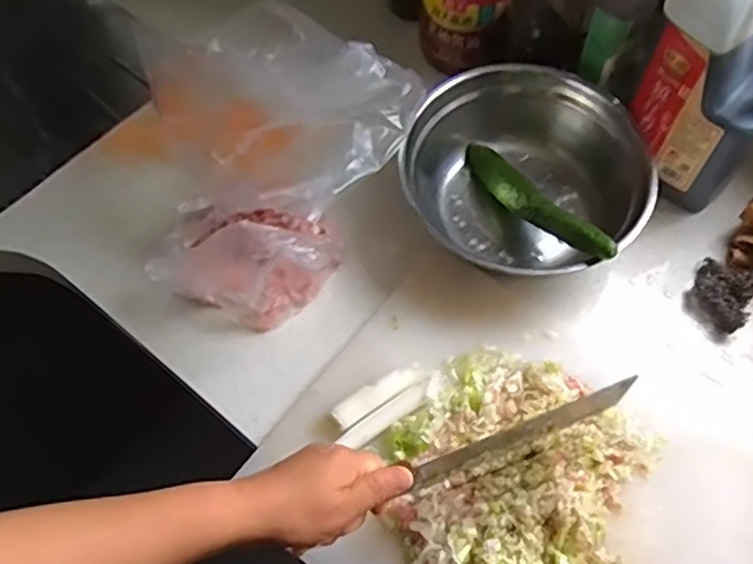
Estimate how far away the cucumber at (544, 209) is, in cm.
68.1
